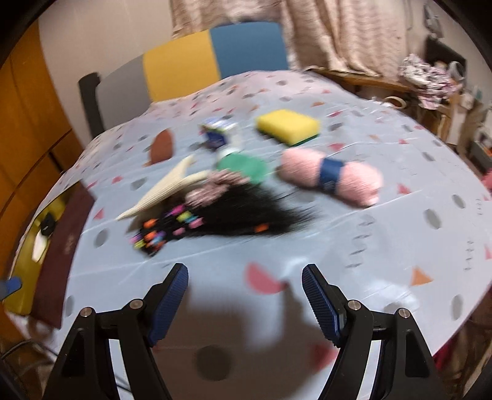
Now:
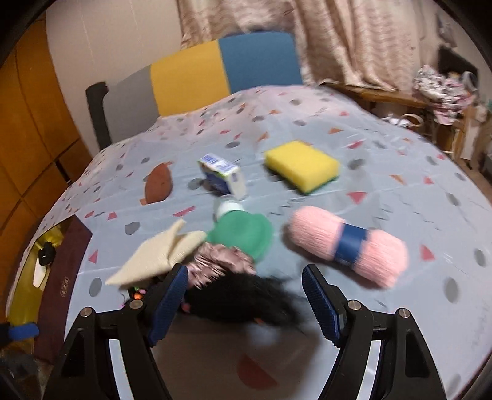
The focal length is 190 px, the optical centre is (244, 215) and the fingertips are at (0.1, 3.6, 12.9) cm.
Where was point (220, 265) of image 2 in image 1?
[224, 183]
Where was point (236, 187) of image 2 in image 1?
[234, 139]
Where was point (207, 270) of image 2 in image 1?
[212, 191]
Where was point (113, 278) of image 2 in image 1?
[124, 212]
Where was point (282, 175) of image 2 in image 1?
[271, 134]
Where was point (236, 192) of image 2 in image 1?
[235, 142]
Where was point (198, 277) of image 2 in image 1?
[204, 197]
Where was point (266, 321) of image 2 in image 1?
[267, 229]
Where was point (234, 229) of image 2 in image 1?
[234, 164]
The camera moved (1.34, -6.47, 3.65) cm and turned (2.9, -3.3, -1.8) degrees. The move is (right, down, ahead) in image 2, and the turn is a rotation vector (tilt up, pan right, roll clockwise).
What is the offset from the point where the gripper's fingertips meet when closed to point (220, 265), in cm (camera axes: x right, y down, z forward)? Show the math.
Same point in image 1: (224, 183)
Lens distortion: small
Without the rotation = (224, 183) rotated by (-2.9, 3.3, 1.8) degrees = (236, 192)
Parallax in y = 192 − 265 = -73 px
Pixels from centre = 192 − 215 = -23 px
Depth = (focal length × move down − pixels from centre × move ahead) / parallax = (190 × (-6.47) − (-23) × 3.65) / (-73) = (-1229.3 − (-83.95)) / (-73) = -1145.35 / (-73) = 15.7 cm
Right of the camera = (x − centre x) × depth / focal length = (220 − 244) × 15.7 / 190 = -2.0 cm
Down from the camera = (y − centre y) × depth / focal length = (265 − 215) × 15.7 / 190 = 4.1 cm
From the fingertips = (right, down, depth) − fingertips = (-2.0, 4.1, 15.7) − (0.1, 3.6, 12.9) = (-2.1, 0.5, 2.8) cm
Is that point where the fingertips would close? no
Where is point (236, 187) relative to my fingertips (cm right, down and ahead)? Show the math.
Same point in image 1: (234, 139)
Lens distortion: too large to triangulate
Depth by eye ≈ 25.0 cm
Right of the camera = (x − centre x) × depth / focal length = (236 − 244) × 25.0 / 190 = -1.1 cm
Down from the camera = (y − centre y) × depth / focal length = (187 − 215) × 25.0 / 190 = -3.7 cm
From the fingertips = (right, down, depth) − fingertips = (-1.1, -3.7, 25.0) − (0.1, 3.6, 12.9) = (-1.2, -7.3, 12.1) cm
Is that point where the fingertips would close? no
